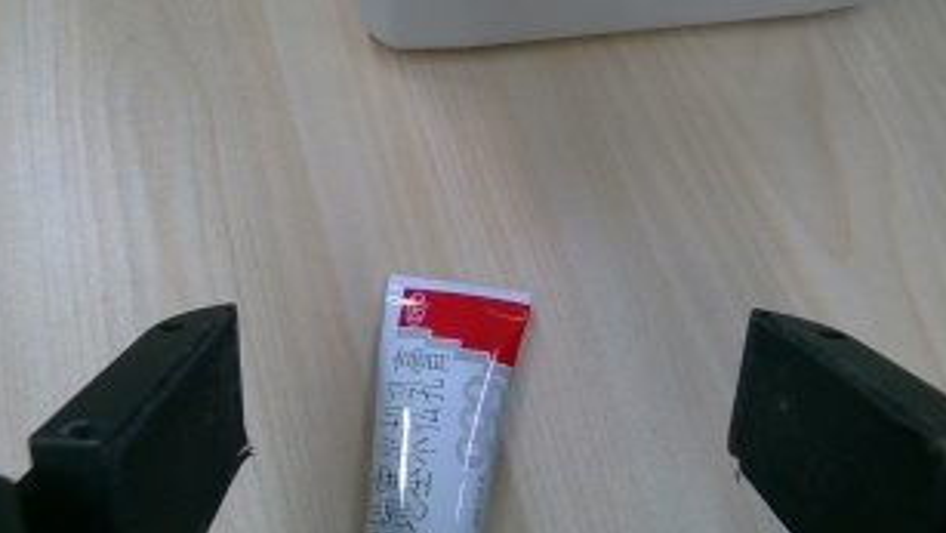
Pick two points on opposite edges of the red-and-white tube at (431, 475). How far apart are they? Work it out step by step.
Actual size: about 2.4 cm
Edge pixels: (373, 467), (489, 483)
Size in pixels = sqrt((489 - 373)^2 + (483 - 467)^2) = 117 px
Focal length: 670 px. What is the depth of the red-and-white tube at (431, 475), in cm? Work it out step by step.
Depth = focal length * actual size / size in pixels = 670 * 2.4 / 117 = 13.7 cm
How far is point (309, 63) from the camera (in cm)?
17.9
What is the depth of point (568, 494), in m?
0.154
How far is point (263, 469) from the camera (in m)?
0.149
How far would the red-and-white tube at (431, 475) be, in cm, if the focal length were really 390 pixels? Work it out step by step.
Depth = focal length * actual size / size in pixels = 390 * 2.4 / 117 = 8.0 cm
